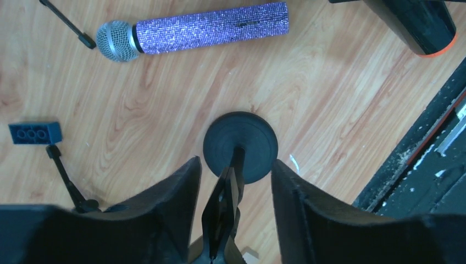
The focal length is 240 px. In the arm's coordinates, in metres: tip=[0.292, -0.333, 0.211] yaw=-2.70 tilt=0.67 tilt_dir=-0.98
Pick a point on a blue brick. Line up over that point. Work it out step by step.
Blue brick: at (33, 132)
Going straight down, the gripper lands at: (235, 162)
Gap right in the picture ≈ -0.323 m
Gap up in the picture ≈ -0.032 m (as if seen from straight overhead; perspective puts the point's pixel above the landing spot)
Picture right, in the arm's axes = (cos(yaw), sin(yaw)) = (cos(-2.70), sin(-2.70)) = (-0.904, -0.427)
Picture up, in the arm's axes = (-sin(yaw), cos(yaw)) = (0.427, -0.904)
Move = gap right * picture right + gap up * picture up = -0.323 * (-0.904, -0.427) + (-0.032) * (0.427, -0.904) = (0.278, 0.167) m
New position = tip + move = (0.292, -0.333) + (0.278, 0.167) = (0.570, -0.166) m
Length of the move = sqrt(0.278^2 + 0.167^2) = 0.324 m
Already lined up (within 0.02 m)? 0.324 >= 0.02, so no
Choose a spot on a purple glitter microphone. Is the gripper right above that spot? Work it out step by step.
Purple glitter microphone: at (211, 27)
Going straight down, the gripper lands at: (235, 162)
Gap right in the picture ≈ -0.048 m
Gap up in the picture ≈ 0.110 m
Picture right, in the arm's axes = (cos(yaw), sin(yaw)) = (cos(-2.70), sin(-2.70)) = (-0.904, -0.427)
Picture up, in the arm's axes = (-sin(yaw), cos(yaw)) = (0.427, -0.904)
Move = gap right * picture right + gap up * picture up = -0.048 * (-0.904, -0.427) + 0.110 * (0.427, -0.904) = (0.090, -0.079) m
New position = tip + move = (0.292, -0.333) + (0.090, -0.079) = (0.382, -0.412) m
Length of the move = sqrt(0.090^2 + (-0.079)^2) = 0.120 m
Lined up (within 0.02 m)? 0.120 >= 0.02, so no
